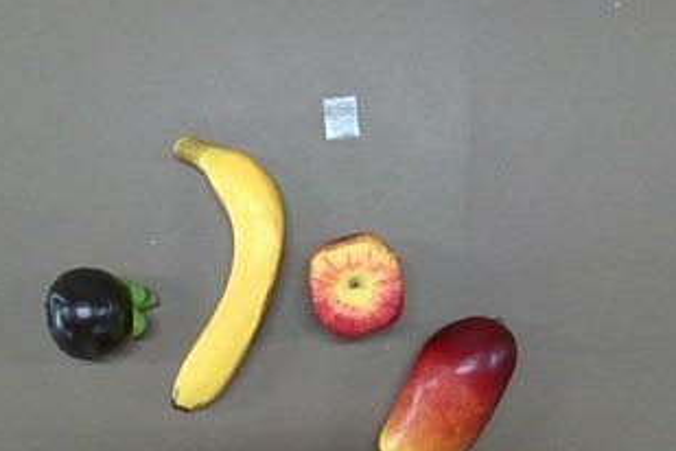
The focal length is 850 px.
Q: Is the apple at pixel (x=353, y=272)'s width under 3 inches?
[a] Yes
[b] No
A: [a] Yes
Q: How far off is the banana from whoever took this picture?
[a] 11.7 inches
[b] 22.9 inches
[c] 45.0 inches
[d] 88.1 inches
A: [b] 22.9 inches
